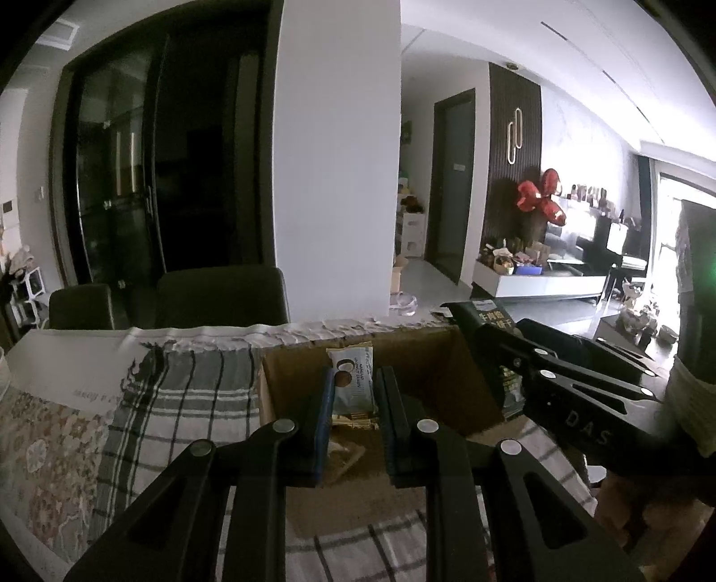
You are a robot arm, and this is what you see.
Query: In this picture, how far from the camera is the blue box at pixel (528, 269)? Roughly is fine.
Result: 201 cm
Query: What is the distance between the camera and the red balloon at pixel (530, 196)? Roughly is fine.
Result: 197 cm
